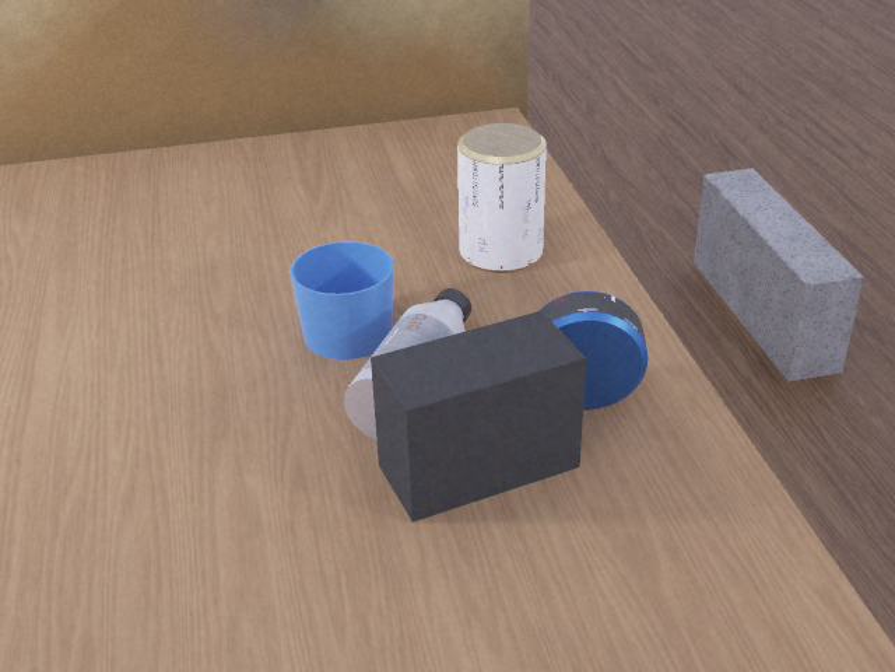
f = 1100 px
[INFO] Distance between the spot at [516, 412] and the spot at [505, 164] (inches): 10.7in
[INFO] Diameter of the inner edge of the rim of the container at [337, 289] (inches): 3.0in
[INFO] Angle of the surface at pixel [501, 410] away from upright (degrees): 0°
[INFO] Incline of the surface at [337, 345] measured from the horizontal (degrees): 85°
